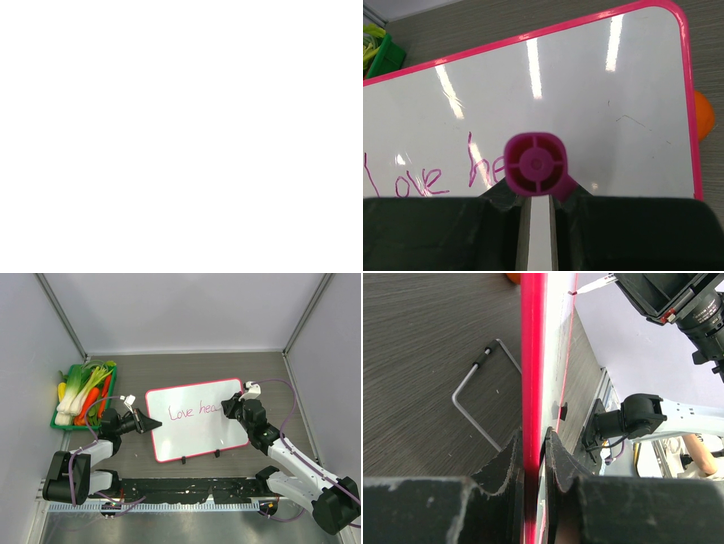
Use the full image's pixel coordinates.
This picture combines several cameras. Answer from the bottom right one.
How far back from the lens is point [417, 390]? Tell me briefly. About 22.6 cm.
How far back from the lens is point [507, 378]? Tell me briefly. About 35.2 cm.
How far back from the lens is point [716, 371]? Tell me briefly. About 38.4 cm.
